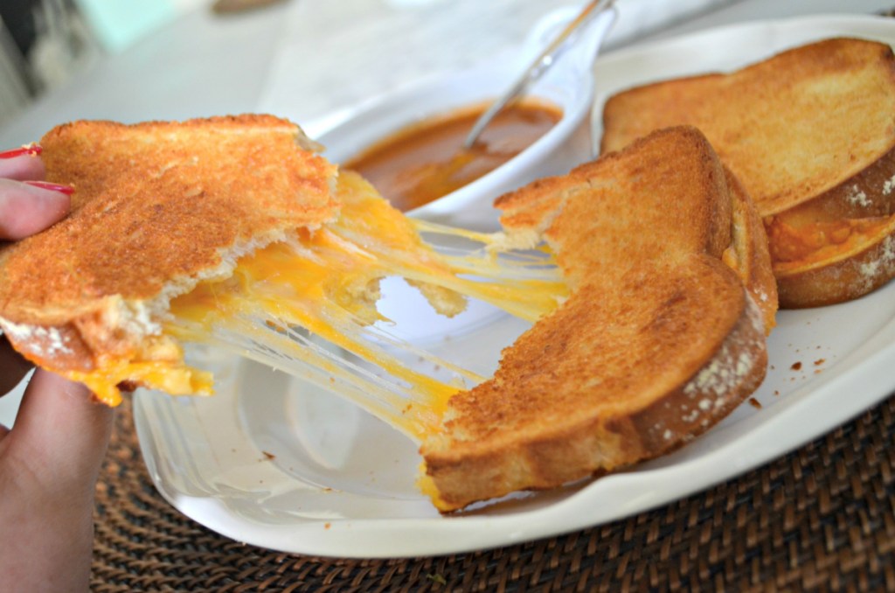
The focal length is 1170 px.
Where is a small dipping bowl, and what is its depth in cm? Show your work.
Position in the image: (483, 91)
Endpoints: (333, 161), (591, 78)
Size in the image = sqrt((591 - 333)^2 + (161 - 78)^2) = 271 px
Actual size: about 9.5 cm
Distance from the camera = focal length * actual size / size in the image = 1170 * 9.5 / 271 = 41.0 cm
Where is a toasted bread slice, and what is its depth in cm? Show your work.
Position in the image: (618, 326)
Endpoints: (454, 509), (725, 173)
Size in the image = sqrt((725 - 454)^2 + (509 - 173)^2) = 432 px
Actual size: about 10.2 cm
Distance from the camera = focal length * actual size / size in the image = 1170 * 10.2 / 432 = 27.6 cm
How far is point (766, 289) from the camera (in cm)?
28.3
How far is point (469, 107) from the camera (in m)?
0.432
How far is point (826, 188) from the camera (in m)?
0.298
